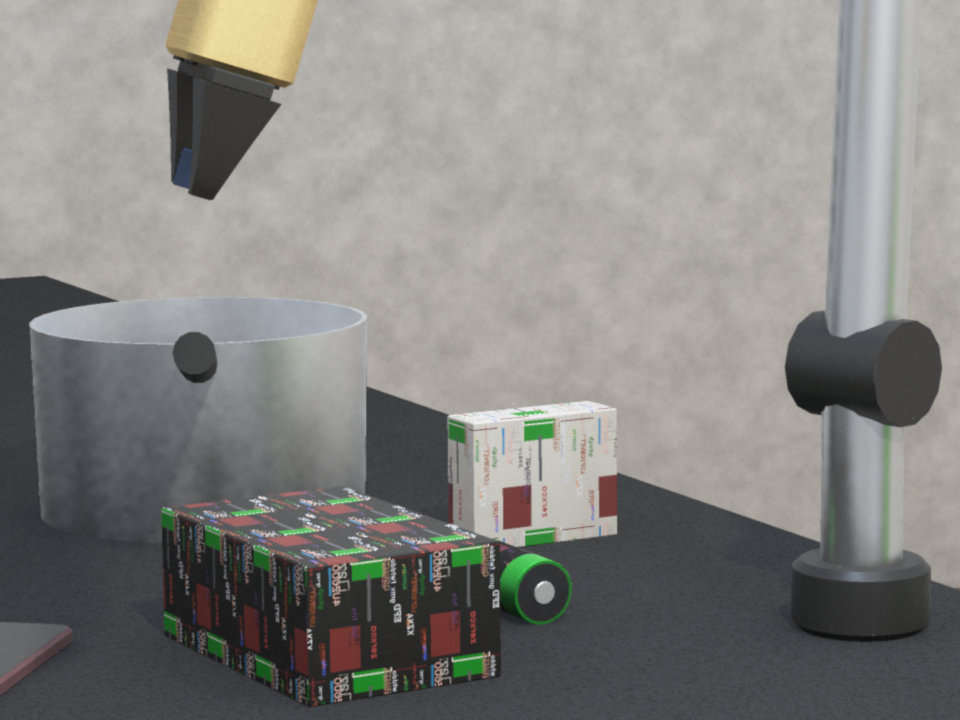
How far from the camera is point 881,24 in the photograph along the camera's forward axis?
1.450 m

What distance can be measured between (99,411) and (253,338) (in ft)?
0.635

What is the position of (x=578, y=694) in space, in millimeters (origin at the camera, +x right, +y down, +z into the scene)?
(45, 154, 1388)

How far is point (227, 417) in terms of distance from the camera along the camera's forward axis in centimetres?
170.8

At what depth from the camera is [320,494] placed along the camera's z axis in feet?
4.992

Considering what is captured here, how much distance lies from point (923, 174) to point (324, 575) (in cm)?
389.2

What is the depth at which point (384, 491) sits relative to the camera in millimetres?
1861

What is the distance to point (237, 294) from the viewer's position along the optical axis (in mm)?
4901

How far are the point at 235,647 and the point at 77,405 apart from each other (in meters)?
0.336

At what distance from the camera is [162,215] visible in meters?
4.854

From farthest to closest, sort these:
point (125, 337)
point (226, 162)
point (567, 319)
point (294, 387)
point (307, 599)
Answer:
1. point (567, 319)
2. point (125, 337)
3. point (294, 387)
4. point (307, 599)
5. point (226, 162)

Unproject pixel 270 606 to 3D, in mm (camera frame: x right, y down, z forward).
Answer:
(-97, 114, 1395)

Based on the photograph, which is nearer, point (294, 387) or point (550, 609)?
point (550, 609)

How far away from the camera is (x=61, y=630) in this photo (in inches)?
58.40

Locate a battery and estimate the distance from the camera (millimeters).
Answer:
(532, 585), 1514 millimeters

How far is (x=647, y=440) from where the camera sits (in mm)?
5101

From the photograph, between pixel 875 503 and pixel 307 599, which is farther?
pixel 875 503

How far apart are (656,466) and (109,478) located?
11.250 ft
